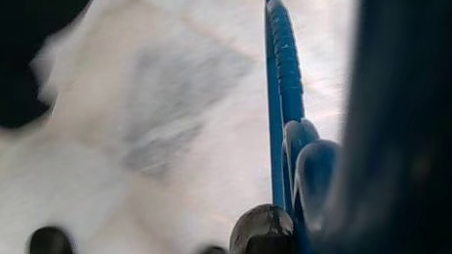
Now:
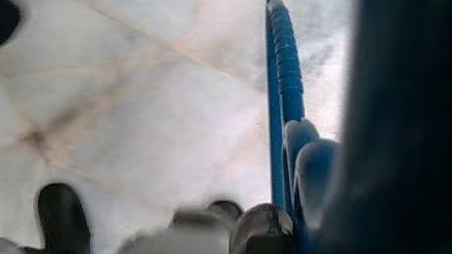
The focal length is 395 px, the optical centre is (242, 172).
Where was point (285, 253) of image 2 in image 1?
on the gripper
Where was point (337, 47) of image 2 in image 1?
[233, 94]
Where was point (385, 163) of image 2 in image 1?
on the gripper
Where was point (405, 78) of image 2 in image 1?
on the gripper
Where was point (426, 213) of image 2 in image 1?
on the gripper
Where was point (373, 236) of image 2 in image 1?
on the gripper
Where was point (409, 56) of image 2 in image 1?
on the gripper
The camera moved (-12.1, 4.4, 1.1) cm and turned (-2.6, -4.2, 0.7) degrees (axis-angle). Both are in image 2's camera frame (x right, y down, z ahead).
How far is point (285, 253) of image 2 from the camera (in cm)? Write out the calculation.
Match in image 1: it moves with the camera, so can't triangulate
Depth ≈ 7.7 cm
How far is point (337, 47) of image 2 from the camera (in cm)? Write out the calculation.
Match in image 1: (233, 94)
Lens distortion: small
With the camera's turn undone = (233, 94) rotated by (2.6, 4.2, -0.7) degrees = (261, 75)
Parallax in x = 261 − 337 = -76 px
Pixels from centre = 261 − 242 = 19 px
Depth = (focal length × move right − pixels from centre × move ahead) / parallax = (395 × (-12.1) − 19 × 1.1) / (-76) = (-4779.5 − 20.9) / (-76) = -4800.4 / (-76) = 63.2 cm
